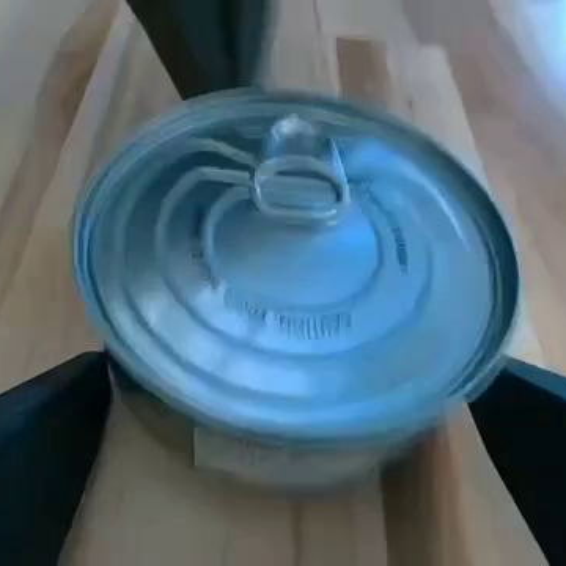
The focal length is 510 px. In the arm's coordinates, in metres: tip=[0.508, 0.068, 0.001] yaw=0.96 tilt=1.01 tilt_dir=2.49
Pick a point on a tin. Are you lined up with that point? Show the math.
Tin: pixel (294, 258)
Where the gripper would land, going straight down: (292, 370)
Gap right in the image ≈ -0.004 m
Gap up in the image ≈ 0.009 m
Image right, in the arm's axes = (cos(yaw), sin(yaw)) = (cos(0.96), sin(0.96)) = (0.574, 0.819)
Image up, in the arm's axes = (-sin(yaw), cos(yaw)) = (-0.819, 0.574)
Move = gap right × image right + gap up × image up = -0.004 × (0.574, 0.819) + 0.009 × (-0.819, 0.574) = (-0.010, 0.002) m
New position = tip + move = (0.508, 0.068) + (-0.010, 0.002) = (0.498, 0.070) m
Distance to move = √((-0.010)² + 0.002²) = 0.010 m
Lined up (within 0.02 m)? 0.010 < 0.02, so yes
